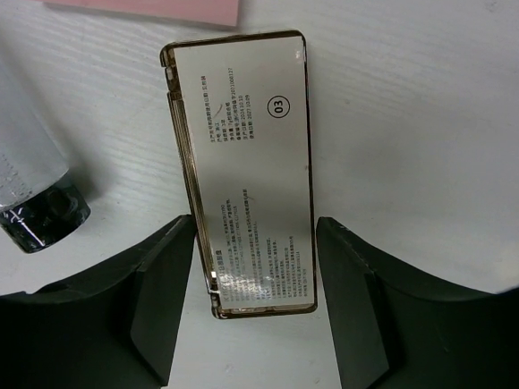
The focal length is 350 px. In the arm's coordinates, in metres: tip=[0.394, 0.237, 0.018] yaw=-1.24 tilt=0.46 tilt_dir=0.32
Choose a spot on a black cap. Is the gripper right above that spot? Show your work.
Black cap: pixel (40, 221)
Going straight down, the gripper lands at: (253, 223)
Error right in the picture ≈ -0.080 m
Error up in the picture ≈ 0.011 m
Picture right, in the arm's axes = (cos(yaw), sin(yaw)) = (cos(-1.24), sin(-1.24)) = (0.325, -0.946)
Picture up, in the arm's axes = (-sin(yaw), cos(yaw)) = (0.946, 0.325)
Move = error right × picture right + error up × picture up = -0.080 × (0.325, -0.946) + 0.011 × (0.946, 0.325) = (-0.016, 0.079) m
New position = tip + move = (0.394, 0.237) + (-0.016, 0.079) = (0.378, 0.316) m
Length of the move = √((-0.016)² + 0.079²) = 0.081 m
Lined up (within 0.02 m)? 0.081 ≥ 0.02, so no
